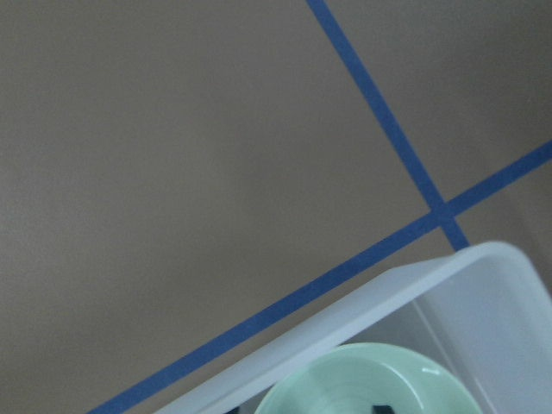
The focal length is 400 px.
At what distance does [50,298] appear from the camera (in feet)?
0.73

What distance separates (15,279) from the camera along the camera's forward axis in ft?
0.73

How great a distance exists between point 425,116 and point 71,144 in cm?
20.9

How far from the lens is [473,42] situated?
0.24 meters

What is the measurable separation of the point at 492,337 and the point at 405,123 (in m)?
0.12

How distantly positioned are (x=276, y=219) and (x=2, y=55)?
0.19 meters

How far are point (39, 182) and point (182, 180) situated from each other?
0.08 m

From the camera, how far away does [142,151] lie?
9.18 inches

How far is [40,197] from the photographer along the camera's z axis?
0.752 ft

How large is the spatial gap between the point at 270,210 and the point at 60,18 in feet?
0.56

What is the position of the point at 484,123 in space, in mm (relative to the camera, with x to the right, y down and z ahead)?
(124, -51, 239)

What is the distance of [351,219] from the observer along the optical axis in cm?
23.1

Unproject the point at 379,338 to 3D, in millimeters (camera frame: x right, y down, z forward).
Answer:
(58, 72, 224)

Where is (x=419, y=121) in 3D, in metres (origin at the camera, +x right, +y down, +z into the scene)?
(0.085, -0.052, 0.238)

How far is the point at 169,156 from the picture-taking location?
233mm

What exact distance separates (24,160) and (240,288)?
0.14 meters

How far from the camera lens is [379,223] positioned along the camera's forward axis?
23.1cm

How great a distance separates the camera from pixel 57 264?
22.5 cm
